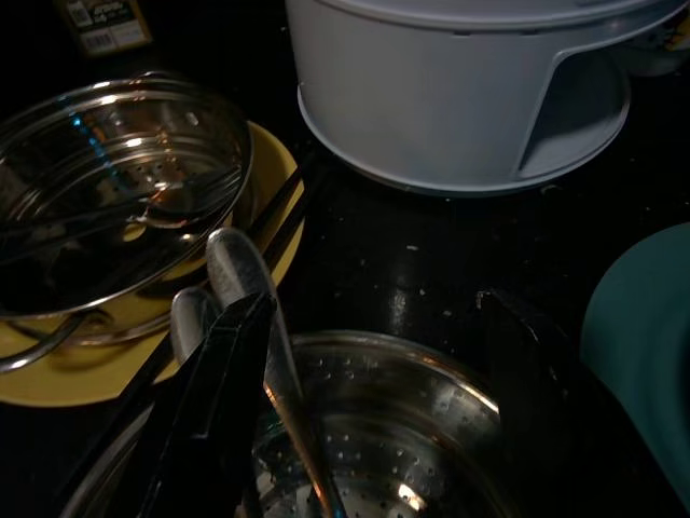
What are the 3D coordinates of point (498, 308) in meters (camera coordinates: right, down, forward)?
(0.034, 0.012, 0.099)

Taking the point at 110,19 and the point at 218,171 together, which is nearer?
the point at 218,171

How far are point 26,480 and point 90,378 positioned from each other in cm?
5.1

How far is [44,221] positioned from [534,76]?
265 mm

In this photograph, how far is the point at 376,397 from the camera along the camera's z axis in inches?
7.59

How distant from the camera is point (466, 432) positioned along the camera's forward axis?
18.1 cm

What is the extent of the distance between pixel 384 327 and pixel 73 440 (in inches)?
6.32

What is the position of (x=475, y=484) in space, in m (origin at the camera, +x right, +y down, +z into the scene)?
(0.052, 0.092, 0.175)

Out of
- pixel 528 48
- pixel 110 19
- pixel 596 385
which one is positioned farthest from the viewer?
pixel 110 19

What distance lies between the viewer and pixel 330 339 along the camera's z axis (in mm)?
200

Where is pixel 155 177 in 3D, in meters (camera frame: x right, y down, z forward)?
(-0.125, -0.051, 0.283)

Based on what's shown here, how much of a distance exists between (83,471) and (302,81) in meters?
0.260

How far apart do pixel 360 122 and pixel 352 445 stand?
18.7 centimetres

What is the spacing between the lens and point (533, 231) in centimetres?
26.0

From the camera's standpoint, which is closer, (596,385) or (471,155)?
(596,385)

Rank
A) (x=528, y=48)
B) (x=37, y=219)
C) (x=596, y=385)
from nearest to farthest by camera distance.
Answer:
(x=596, y=385) < (x=528, y=48) < (x=37, y=219)

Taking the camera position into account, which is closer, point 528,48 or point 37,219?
point 528,48

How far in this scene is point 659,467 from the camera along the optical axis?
6.3 cm

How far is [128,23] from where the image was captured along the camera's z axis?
395 millimetres

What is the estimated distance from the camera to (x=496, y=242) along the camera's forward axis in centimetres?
25.8

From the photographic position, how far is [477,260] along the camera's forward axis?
25.2 cm

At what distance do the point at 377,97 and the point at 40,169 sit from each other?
21.0 centimetres

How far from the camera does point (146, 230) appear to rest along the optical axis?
257mm
